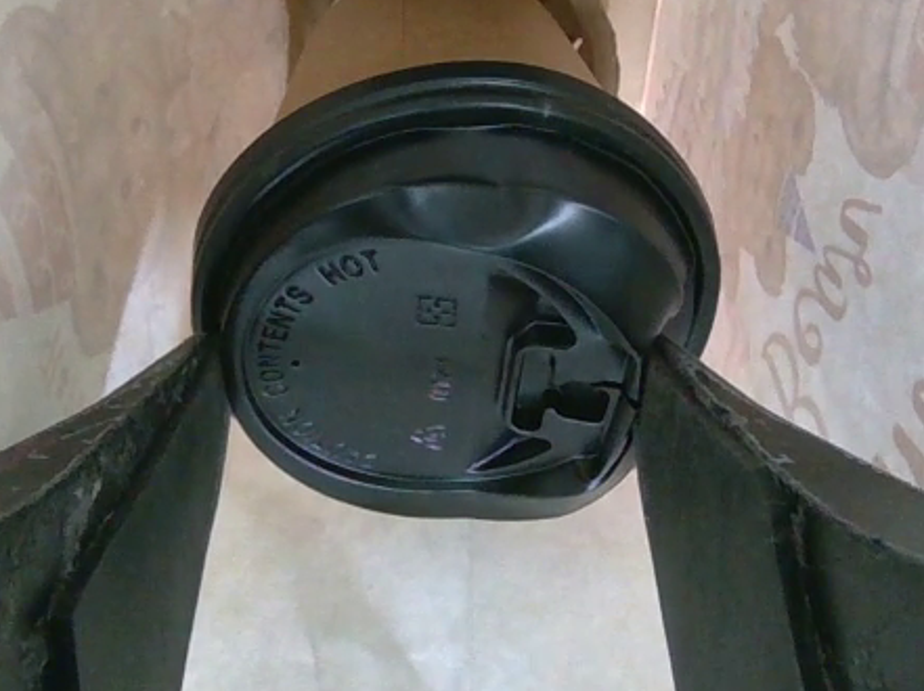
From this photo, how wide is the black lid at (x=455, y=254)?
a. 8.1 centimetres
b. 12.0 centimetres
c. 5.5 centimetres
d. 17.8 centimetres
a.
